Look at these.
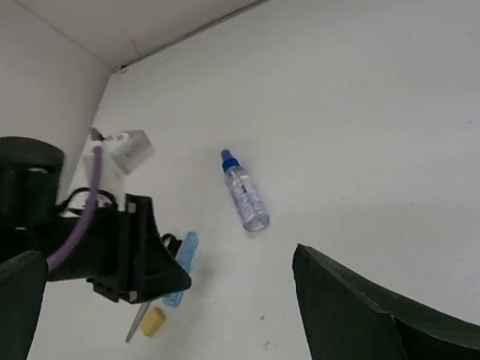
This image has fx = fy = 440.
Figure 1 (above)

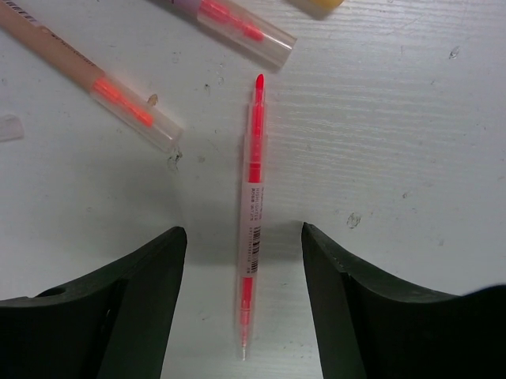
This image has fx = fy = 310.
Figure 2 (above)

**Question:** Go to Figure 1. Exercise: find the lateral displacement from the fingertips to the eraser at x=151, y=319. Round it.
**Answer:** 4 cm to the left to line up with the eraser at x=151, y=319.

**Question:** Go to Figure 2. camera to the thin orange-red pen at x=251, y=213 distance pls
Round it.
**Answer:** Roughly 15 cm.

